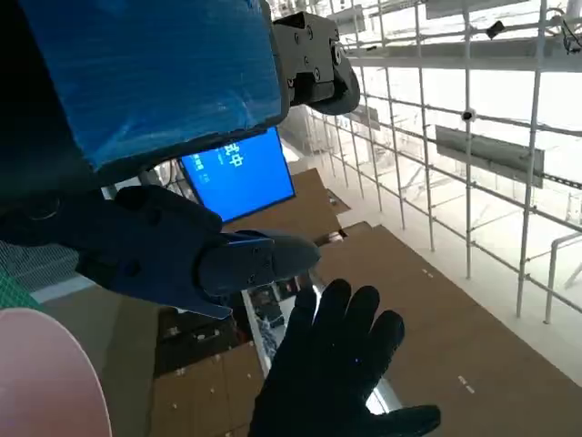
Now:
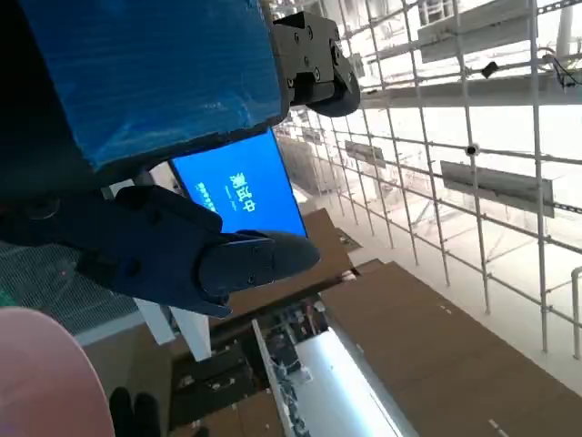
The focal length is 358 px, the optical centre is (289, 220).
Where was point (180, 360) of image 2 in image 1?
[166, 311]
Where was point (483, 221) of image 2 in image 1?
[472, 189]
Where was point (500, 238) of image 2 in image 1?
[487, 207]
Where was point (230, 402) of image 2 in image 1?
[214, 353]
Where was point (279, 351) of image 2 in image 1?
[264, 307]
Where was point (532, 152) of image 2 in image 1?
[528, 121]
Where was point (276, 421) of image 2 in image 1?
[258, 371]
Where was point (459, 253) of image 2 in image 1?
[446, 220]
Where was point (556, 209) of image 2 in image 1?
[545, 180]
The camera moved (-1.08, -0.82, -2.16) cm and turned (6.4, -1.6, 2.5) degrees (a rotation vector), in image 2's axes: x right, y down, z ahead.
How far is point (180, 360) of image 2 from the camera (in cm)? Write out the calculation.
In image 1: (166, 311)
Lens distortion: small
Without the rotation = (166, 311) rotated by (-6.4, 1.6, -2.5) degrees = (178, 359)
Disparity in x = 178 - 180 = -2 px, too small to triangulate
Depth ≈ 310.5 cm
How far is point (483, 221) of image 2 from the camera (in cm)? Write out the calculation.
In image 1: (472, 189)
Lens distortion: small
Without the rotation = (472, 189) rotated by (-6.4, 1.6, -2.5) degrees = (483, 221)
Disparity in x = 483 - 483 = 0 px, too small to triangulate
Depth ≈ 333.0 cm
